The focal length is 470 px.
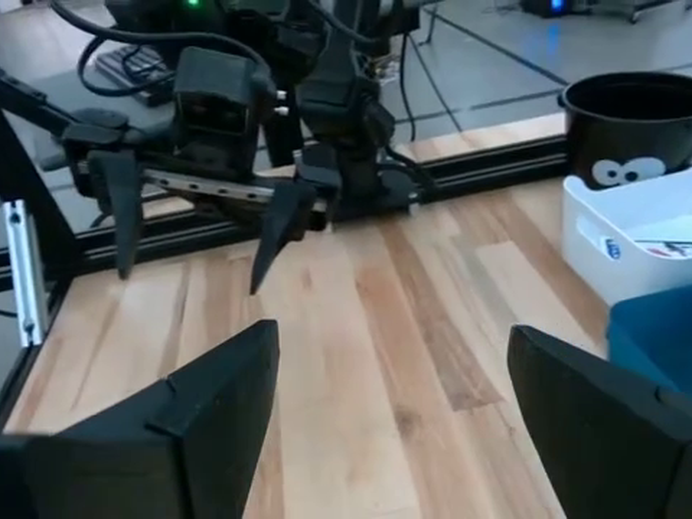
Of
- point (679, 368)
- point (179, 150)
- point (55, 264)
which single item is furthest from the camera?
point (55, 264)

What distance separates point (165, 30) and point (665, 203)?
0.486 meters

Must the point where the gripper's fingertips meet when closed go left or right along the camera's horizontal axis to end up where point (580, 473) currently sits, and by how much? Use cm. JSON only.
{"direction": "right", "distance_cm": 2.8}

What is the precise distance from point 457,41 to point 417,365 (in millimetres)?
4687

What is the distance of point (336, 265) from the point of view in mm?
512

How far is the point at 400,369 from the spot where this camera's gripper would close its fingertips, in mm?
292

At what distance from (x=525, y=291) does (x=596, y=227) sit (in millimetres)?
87

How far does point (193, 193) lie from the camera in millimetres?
341

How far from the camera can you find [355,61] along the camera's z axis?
467mm

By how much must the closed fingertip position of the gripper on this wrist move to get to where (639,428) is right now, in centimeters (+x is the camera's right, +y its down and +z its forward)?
(2.9, 0.5, -4.4)

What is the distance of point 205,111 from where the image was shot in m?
0.297

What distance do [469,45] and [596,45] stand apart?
3.497 feet

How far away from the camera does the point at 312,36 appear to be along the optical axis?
391 mm

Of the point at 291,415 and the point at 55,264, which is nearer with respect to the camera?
the point at 291,415

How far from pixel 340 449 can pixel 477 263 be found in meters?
0.242

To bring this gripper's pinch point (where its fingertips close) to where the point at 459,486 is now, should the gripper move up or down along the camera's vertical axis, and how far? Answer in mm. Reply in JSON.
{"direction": "down", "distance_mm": 131}

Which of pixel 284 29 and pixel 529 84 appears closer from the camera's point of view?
pixel 284 29

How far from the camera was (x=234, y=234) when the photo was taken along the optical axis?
0.566 m

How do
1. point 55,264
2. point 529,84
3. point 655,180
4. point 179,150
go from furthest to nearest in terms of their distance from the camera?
point 529,84 → point 55,264 → point 655,180 → point 179,150

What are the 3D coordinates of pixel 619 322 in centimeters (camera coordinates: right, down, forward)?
(19.4, 4.5, 32.9)

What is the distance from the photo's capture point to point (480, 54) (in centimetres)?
403.1

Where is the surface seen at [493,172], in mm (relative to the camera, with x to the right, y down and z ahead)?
(188, -111, 596)

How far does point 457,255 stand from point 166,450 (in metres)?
0.465

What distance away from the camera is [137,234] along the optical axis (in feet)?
0.970

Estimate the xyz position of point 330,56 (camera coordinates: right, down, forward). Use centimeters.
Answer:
(-1.5, -20.2, 46.9)

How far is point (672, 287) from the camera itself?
1.143 ft

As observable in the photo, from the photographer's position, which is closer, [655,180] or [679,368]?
[679,368]
